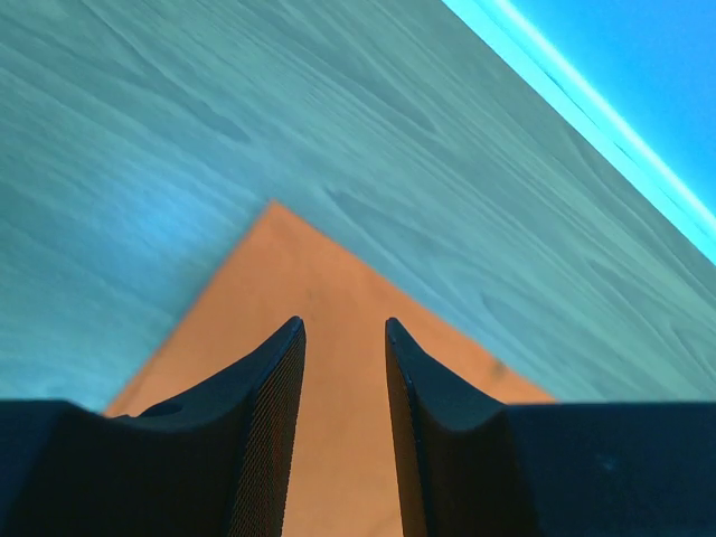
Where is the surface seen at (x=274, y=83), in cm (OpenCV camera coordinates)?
(-4.9, -10.8, 24.7)

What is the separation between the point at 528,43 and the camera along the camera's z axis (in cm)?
29.5

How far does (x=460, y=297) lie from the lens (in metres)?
0.286

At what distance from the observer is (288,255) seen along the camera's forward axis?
252 millimetres

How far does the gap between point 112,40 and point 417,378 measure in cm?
23.8

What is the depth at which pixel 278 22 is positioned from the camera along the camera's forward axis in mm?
247

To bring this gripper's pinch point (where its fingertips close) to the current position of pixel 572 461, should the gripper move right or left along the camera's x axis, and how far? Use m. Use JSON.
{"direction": "right", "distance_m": 0.021}

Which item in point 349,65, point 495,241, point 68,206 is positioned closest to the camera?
point 68,206

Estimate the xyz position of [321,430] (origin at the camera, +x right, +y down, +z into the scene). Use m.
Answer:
(-0.023, 0.093, 0.260)

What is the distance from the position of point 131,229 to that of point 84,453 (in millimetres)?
217

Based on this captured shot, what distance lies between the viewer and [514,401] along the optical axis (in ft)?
0.985

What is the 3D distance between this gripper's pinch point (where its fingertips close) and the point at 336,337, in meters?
0.114

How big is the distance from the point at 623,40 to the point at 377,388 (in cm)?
26.6

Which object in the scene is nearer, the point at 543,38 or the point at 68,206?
the point at 68,206

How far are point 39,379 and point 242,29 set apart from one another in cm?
21.3

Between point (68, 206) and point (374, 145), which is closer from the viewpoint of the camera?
point (68, 206)

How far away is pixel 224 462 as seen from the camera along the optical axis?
2.50 inches

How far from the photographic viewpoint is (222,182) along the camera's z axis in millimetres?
241

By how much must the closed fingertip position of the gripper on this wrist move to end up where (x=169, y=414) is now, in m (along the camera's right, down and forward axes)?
(-0.025, 0.004, -0.079)

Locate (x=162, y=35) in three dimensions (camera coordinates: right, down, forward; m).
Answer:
(-0.105, -0.126, 0.230)

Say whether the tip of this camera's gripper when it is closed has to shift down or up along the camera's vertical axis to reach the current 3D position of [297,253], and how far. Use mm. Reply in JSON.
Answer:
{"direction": "up", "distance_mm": 31}

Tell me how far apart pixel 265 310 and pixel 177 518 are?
0.196 metres

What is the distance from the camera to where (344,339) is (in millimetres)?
263

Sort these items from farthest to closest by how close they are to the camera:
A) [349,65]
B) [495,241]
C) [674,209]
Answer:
[674,209], [495,241], [349,65]

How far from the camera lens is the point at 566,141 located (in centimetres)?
30.8

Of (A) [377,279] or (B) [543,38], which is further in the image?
(B) [543,38]

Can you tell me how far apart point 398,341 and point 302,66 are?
0.196m
